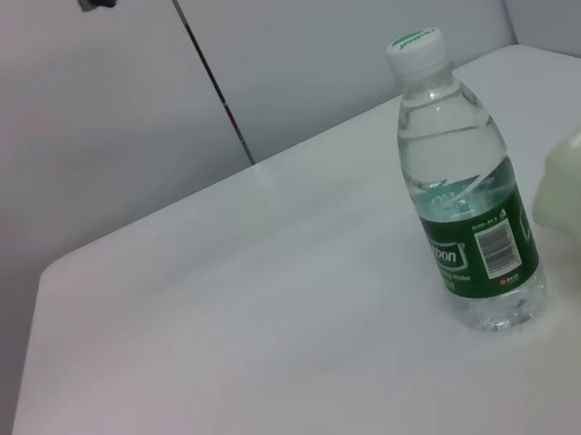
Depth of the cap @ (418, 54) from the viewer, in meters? 0.354 meters.
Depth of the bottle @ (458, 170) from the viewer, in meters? 0.372 meters.
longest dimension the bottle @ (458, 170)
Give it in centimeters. 17.7 centimeters.
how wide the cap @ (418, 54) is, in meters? 0.030 meters.
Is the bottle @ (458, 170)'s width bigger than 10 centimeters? No.
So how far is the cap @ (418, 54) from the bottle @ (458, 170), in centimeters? 6.5 centimeters.
